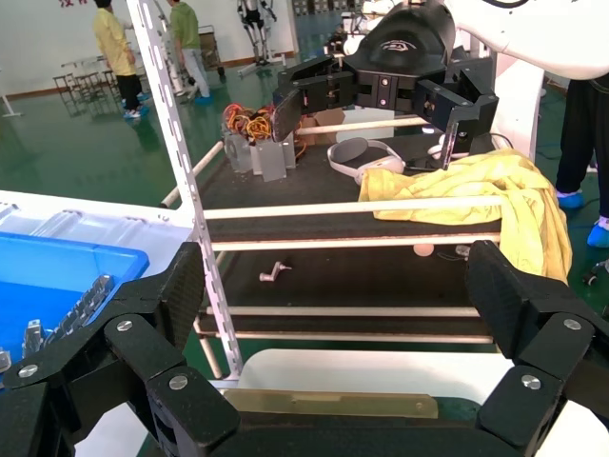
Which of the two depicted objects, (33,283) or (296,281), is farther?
(296,281)

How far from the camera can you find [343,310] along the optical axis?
4.911 feet

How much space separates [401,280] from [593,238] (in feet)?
3.905

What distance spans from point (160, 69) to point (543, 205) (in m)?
0.780

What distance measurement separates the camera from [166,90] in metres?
0.513

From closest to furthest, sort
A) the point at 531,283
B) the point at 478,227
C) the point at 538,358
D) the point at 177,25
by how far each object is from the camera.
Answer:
the point at 538,358 → the point at 531,283 → the point at 478,227 → the point at 177,25

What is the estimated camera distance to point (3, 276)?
0.560 meters

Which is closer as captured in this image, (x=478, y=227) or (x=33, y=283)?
(x=33, y=283)

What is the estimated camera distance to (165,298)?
0.121 meters

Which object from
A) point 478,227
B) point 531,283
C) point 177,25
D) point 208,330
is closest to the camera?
point 531,283

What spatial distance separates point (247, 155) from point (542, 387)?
1.618m

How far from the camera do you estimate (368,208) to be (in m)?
1.124

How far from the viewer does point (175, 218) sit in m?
0.680

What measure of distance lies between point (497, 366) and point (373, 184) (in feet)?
1.781

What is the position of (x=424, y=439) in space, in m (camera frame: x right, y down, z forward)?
(0.020, 0.035, 0.068)

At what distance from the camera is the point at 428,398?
69.8cm

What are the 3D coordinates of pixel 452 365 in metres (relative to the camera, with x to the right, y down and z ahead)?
(0.293, 0.270, 0.809)

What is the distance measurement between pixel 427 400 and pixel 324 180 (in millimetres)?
897

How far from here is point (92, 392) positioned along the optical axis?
9.9 centimetres

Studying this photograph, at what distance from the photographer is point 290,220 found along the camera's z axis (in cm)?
127.7

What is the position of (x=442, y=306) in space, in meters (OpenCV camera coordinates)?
(0.501, 0.281, 1.487)

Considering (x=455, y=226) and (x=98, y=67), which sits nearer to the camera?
(x=455, y=226)

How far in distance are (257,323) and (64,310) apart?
1.037 metres
